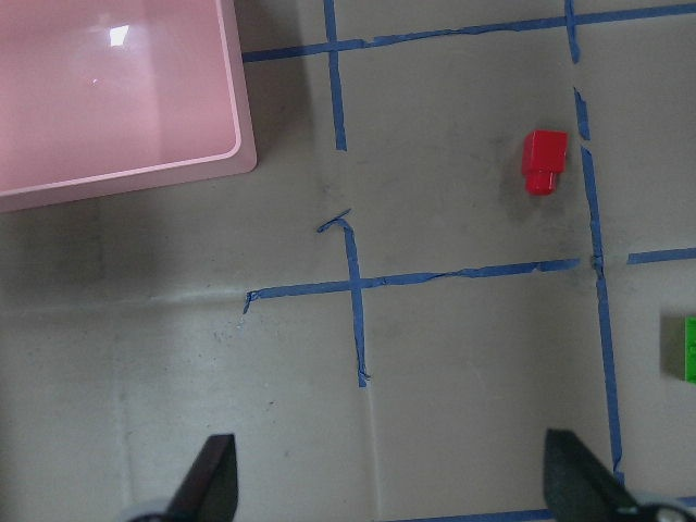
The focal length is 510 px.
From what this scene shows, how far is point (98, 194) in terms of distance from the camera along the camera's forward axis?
0.484 meters

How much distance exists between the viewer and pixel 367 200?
1.650 feet

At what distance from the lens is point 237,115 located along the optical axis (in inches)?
16.11

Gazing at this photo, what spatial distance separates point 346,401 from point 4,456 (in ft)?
1.174

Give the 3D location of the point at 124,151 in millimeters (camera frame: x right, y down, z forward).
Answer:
(-228, -111, 512)

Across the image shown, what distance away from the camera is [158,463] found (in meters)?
0.510

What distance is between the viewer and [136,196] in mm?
513

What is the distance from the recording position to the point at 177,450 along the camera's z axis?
509 millimetres

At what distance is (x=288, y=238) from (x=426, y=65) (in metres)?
0.220

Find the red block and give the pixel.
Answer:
[543,161]

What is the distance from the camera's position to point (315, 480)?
0.503 metres

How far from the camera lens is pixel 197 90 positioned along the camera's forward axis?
20.03 inches

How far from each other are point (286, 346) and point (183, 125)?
24.5 centimetres

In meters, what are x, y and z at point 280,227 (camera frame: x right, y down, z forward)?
(-0.070, -0.033, 0.506)

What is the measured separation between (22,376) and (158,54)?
35.7cm
